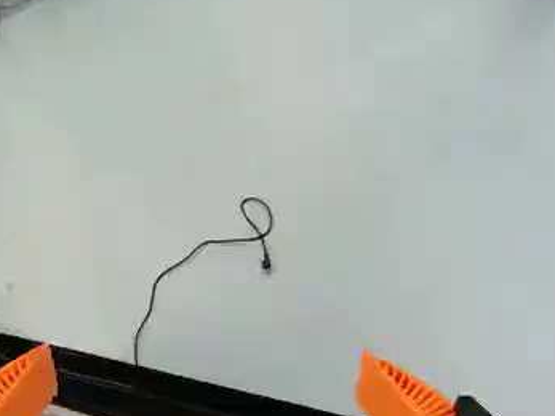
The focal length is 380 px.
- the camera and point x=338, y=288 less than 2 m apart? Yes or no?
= yes
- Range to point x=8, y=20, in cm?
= 241.9
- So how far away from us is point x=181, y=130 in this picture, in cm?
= 157.9
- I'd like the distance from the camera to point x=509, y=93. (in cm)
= 144.3
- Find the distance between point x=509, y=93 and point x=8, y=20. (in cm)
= 276.9
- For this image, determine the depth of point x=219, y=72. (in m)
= 1.744
